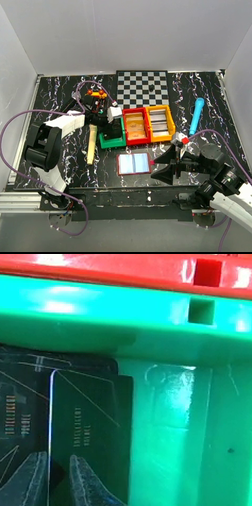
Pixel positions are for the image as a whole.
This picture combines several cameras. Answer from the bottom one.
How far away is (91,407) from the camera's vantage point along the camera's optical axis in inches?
6.47

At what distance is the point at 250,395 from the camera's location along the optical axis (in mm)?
160

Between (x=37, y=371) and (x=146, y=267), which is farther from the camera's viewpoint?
(x=37, y=371)

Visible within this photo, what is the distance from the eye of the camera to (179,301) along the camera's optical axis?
0.114m

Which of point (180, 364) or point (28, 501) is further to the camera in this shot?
point (180, 364)

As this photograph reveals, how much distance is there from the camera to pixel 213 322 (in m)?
0.116

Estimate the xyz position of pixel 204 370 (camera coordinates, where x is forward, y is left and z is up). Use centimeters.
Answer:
(19.0, -3.4, 0.4)

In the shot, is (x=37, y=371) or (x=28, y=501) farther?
(x=37, y=371)

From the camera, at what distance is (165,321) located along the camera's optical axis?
0.373ft

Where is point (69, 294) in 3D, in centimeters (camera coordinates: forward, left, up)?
(11.1, 1.5, 2.2)

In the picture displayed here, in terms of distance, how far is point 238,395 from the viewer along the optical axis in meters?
0.168

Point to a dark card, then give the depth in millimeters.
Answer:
(97, 421), 166 millimeters

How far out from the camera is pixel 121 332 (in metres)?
0.123

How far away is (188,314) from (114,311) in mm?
21

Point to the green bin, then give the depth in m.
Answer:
(208, 432), 0.187 m

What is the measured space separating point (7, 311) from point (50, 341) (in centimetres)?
3.9

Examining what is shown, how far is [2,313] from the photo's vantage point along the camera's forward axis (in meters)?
0.109

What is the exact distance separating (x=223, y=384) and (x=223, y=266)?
7.3 cm

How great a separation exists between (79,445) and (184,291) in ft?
0.237
